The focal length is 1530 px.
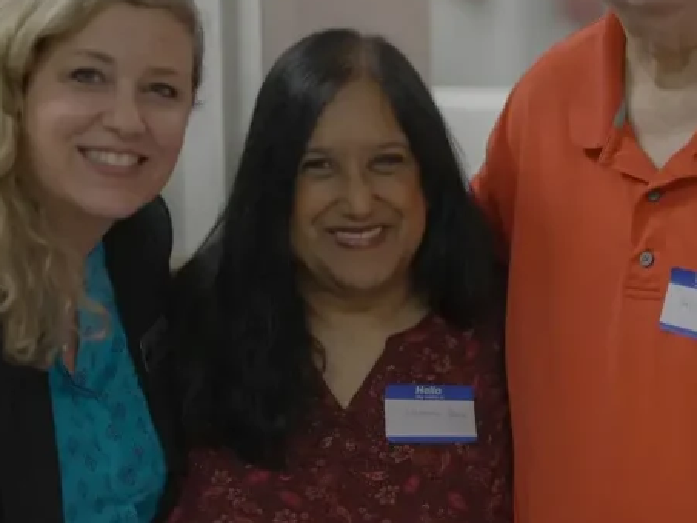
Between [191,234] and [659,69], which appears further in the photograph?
[191,234]

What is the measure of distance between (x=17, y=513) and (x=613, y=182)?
2.26 feet

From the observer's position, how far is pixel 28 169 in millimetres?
1574

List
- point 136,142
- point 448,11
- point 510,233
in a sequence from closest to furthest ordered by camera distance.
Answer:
point 136,142 < point 510,233 < point 448,11

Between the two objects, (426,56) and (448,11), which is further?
(448,11)

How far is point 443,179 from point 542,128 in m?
0.13

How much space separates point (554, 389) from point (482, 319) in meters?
0.19

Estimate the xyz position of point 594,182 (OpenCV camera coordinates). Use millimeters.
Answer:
(265, -85, 1631)

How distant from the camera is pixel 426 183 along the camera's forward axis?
69.5 inches

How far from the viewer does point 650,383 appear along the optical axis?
153 cm

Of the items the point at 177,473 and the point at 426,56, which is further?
the point at 426,56

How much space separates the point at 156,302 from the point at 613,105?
0.57 metres

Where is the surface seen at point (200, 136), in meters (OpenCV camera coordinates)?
(-0.19, -0.16, 1.94)

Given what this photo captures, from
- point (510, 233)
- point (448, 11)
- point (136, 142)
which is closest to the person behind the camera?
point (136, 142)

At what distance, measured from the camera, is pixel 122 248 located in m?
1.75

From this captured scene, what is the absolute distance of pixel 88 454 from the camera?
1599mm

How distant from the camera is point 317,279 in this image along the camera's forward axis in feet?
5.90

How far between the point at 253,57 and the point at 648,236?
60 centimetres

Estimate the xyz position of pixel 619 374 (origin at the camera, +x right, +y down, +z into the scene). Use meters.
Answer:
(0.28, 0.12, 1.55)

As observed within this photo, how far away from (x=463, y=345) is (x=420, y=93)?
0.97ft

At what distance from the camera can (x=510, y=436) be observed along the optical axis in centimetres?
174

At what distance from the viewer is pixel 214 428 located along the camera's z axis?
1.71 meters

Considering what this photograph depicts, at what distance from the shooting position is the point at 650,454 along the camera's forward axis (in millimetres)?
1525
